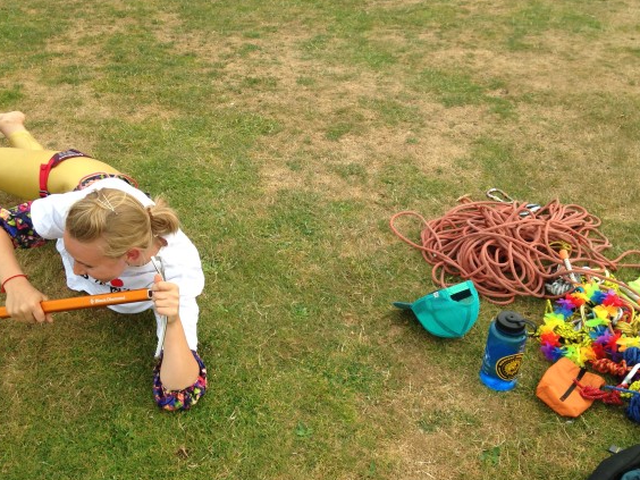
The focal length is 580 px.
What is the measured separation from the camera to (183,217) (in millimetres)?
3655

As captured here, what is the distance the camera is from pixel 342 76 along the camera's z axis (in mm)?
5536

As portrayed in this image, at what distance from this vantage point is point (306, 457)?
2367mm

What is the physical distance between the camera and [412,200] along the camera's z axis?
3.88 metres

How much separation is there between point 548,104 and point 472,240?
2448 mm

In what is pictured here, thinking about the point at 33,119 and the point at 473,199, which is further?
the point at 33,119

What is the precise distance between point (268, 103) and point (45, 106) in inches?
71.7

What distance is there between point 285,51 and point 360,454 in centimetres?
465

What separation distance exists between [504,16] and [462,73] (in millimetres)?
2032

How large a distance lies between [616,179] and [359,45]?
10.3ft

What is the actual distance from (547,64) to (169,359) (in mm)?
5115

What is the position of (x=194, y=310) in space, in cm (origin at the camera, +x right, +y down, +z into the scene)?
(-59, 33, 272)

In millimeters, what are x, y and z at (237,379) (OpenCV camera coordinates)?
(-384, 652, 2675)

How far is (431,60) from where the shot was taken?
592 centimetres

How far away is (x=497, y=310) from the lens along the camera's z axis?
10.1 ft

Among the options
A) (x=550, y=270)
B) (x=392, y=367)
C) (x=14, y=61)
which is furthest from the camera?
(x=14, y=61)

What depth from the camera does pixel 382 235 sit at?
356 centimetres

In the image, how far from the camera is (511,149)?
14.7ft

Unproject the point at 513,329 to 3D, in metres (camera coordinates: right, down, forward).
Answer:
(0.81, 0.38, 2.39)

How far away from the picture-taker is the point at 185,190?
3.89 m

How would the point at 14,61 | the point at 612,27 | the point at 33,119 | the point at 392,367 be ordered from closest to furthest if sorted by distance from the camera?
1. the point at 392,367
2. the point at 33,119
3. the point at 14,61
4. the point at 612,27

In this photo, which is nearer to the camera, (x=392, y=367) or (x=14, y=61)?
(x=392, y=367)
